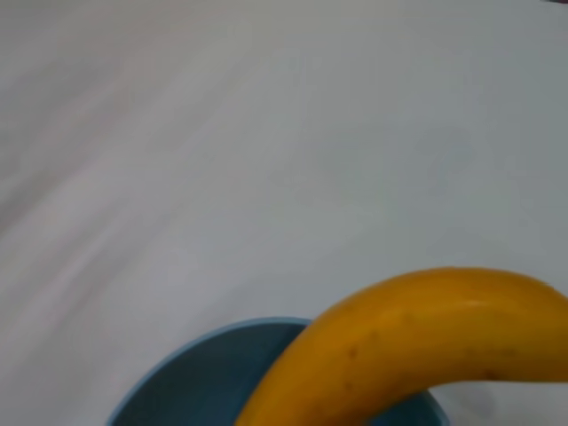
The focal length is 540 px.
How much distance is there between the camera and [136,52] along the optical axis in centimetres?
50.1

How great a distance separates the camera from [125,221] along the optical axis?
15.39 inches

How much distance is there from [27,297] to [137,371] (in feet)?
0.354

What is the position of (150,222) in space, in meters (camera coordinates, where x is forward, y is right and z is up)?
(0.386, -0.100, -0.006)

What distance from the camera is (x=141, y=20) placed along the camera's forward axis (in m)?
0.529

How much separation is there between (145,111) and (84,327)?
0.191 meters

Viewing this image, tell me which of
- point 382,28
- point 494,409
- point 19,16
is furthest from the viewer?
point 19,16

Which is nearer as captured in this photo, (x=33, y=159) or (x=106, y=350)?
(x=106, y=350)

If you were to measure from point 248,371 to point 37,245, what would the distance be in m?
0.215

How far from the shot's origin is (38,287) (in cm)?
37.0

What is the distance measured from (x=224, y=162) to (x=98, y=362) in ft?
0.537

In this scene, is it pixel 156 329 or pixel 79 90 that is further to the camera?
pixel 79 90

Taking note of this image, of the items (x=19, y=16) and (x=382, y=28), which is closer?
(x=382, y=28)

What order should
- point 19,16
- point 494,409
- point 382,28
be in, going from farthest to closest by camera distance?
point 19,16, point 382,28, point 494,409

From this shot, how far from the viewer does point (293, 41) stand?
1.552 ft

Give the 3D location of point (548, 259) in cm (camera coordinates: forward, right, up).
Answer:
(32.0, 15.2, -2.7)

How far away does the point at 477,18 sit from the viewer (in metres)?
0.451

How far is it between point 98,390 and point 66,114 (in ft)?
0.834

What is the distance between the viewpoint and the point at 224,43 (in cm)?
48.7

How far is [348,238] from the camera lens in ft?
1.148

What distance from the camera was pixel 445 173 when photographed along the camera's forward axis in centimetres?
36.6

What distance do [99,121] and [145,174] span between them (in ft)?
0.265

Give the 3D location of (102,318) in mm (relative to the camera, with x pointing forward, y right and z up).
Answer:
(349, -121, -67)
